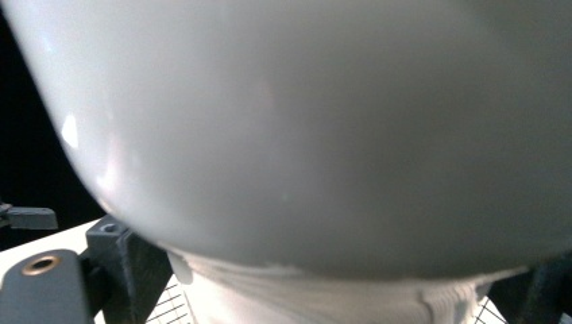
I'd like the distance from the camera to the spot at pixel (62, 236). The spot at pixel (62, 236) sits about 16.8in away.
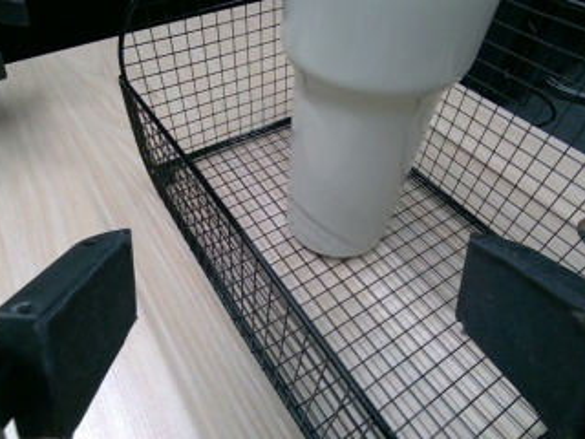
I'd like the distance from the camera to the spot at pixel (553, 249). The spot at pixel (553, 249) sits about 12.7in away.
